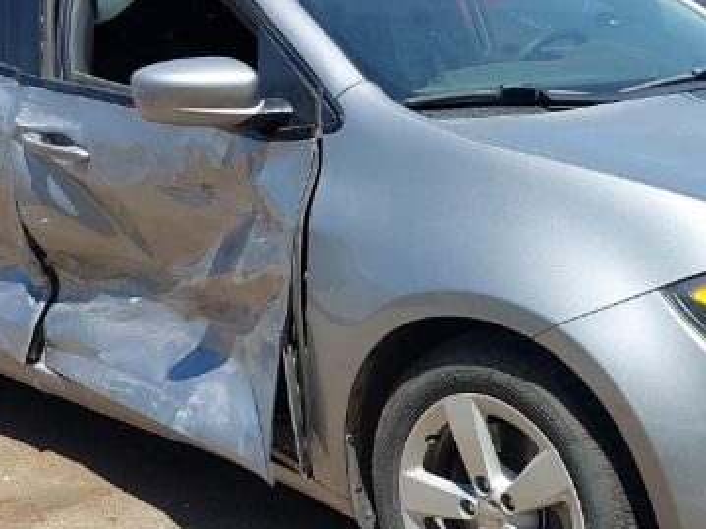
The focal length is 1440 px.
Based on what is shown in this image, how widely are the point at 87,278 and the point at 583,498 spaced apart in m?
1.81

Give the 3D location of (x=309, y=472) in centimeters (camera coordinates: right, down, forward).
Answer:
(-10, 50, 349)

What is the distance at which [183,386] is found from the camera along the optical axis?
374 centimetres

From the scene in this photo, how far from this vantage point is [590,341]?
8.95 feet

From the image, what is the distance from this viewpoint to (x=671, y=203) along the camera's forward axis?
2786 millimetres

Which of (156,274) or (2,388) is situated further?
(2,388)

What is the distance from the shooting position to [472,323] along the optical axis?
303 cm

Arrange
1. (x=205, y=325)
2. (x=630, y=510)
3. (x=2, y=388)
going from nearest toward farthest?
(x=630, y=510) < (x=205, y=325) < (x=2, y=388)

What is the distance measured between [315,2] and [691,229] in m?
1.27

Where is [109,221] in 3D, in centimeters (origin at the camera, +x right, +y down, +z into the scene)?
(-64, -11, 395)

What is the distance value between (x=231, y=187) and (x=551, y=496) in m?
1.17

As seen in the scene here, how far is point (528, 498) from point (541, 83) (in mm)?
1112

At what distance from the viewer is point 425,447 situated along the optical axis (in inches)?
125

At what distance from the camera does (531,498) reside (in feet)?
9.62

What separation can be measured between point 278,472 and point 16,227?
3.91 feet

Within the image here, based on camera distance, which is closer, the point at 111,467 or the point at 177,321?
the point at 177,321

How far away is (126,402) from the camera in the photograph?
3.88m

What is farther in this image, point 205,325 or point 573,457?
point 205,325

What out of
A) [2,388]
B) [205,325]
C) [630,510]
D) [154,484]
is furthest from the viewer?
[2,388]

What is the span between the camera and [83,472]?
455 centimetres

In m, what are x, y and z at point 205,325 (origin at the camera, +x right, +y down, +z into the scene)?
(-0.37, 0.16, 3.72)

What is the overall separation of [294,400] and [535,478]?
73 centimetres

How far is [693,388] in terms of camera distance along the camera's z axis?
2610 mm
